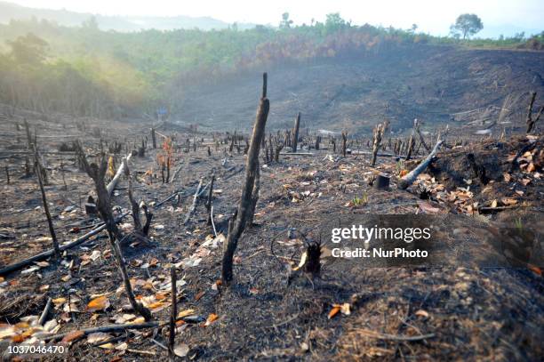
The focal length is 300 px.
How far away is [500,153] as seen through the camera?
20.4 ft

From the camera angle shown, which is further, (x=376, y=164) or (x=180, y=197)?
(x=376, y=164)

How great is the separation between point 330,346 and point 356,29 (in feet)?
156

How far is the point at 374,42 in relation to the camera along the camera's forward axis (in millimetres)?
38719

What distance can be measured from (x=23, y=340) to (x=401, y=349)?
10.6 ft

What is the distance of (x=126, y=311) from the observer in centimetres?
317

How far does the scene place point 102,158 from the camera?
2.54 metres

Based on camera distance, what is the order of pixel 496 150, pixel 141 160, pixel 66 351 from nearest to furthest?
pixel 66 351 < pixel 496 150 < pixel 141 160

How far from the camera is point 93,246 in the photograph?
4.59 metres

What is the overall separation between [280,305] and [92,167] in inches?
78.8

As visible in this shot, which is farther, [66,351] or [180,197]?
[180,197]

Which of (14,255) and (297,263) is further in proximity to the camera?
(14,255)

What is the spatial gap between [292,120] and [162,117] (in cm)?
1196

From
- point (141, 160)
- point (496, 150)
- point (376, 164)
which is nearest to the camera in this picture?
point (496, 150)

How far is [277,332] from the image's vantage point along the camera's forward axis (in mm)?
2367

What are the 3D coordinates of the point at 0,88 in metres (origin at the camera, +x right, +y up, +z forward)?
(-17.58, 5.98, 19.56)

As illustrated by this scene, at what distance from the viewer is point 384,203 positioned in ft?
15.4

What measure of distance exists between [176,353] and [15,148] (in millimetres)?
11492

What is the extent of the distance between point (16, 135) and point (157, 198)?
9.37 meters

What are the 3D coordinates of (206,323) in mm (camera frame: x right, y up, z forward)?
(-595, -1294, 2750)

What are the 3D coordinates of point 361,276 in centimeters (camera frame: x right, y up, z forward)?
(80, -86, 272)

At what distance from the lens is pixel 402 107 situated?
24734 mm

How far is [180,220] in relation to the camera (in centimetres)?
579
